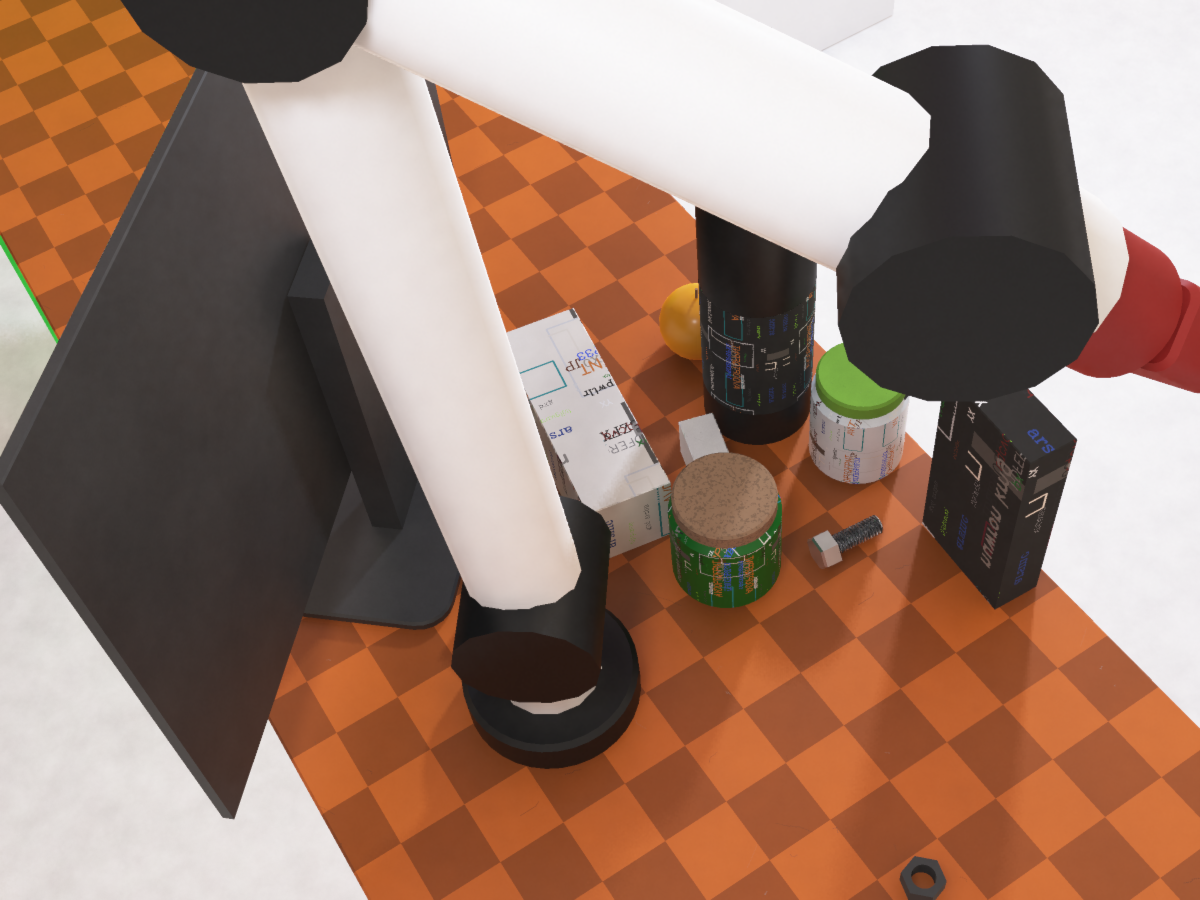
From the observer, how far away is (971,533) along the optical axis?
1097mm

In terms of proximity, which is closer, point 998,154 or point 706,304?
point 998,154

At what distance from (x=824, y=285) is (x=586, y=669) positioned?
1650mm

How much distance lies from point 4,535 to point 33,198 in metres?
1.026

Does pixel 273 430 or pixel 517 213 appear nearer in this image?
pixel 273 430

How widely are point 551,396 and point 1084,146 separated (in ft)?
5.877

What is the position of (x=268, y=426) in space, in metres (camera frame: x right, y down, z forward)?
(-0.214, -0.015, 0.978)

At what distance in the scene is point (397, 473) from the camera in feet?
3.836

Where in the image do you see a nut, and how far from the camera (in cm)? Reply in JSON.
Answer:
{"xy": [928, 869], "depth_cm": 100.1}

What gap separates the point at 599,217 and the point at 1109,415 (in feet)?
3.983

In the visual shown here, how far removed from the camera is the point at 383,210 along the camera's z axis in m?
0.675

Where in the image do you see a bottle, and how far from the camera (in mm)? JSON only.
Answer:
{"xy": [754, 331], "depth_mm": 1116}

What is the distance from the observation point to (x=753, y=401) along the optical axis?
118.3cm

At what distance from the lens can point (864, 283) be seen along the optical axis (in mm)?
564

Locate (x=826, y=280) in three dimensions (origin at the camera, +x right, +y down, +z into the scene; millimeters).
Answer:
(377, -282, 2528)

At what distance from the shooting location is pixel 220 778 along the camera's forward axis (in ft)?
3.133

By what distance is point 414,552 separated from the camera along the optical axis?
3.878ft

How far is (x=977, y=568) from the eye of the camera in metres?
1.115

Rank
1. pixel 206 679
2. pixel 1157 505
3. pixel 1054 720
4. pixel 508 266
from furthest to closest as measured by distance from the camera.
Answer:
1. pixel 1157 505
2. pixel 508 266
3. pixel 1054 720
4. pixel 206 679
